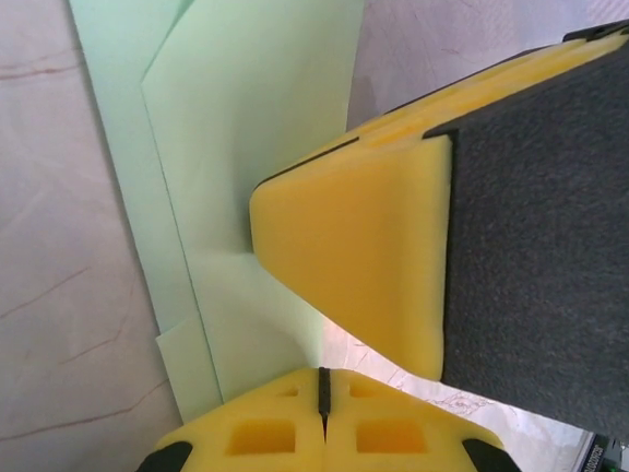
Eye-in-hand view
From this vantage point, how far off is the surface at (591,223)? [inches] 2.0 inches.
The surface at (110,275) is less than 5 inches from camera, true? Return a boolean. True
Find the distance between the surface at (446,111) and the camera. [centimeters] 6.2 centimeters.
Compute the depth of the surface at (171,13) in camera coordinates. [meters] 0.068 meters.
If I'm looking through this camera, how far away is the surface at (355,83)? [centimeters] 10.2 centimeters.
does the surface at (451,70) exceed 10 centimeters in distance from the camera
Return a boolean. True
